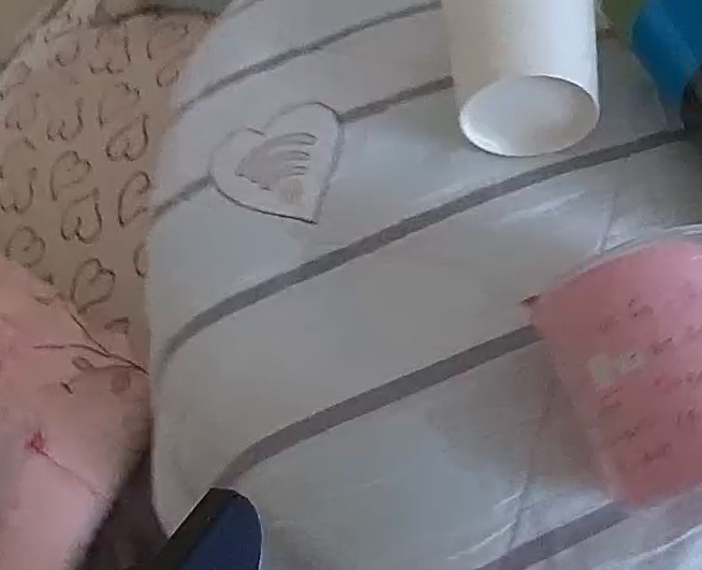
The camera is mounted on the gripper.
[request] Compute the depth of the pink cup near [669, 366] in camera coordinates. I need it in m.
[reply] roughly 0.155 m
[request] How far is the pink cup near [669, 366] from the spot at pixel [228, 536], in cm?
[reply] roughly 11.6 cm
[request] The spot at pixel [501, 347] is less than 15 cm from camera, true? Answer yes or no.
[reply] no
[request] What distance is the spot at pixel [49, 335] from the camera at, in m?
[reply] roughly 0.661 m
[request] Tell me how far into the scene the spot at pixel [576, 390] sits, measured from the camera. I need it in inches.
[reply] roughly 6.9 in
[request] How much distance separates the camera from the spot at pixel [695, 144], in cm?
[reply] roughly 24.3 cm
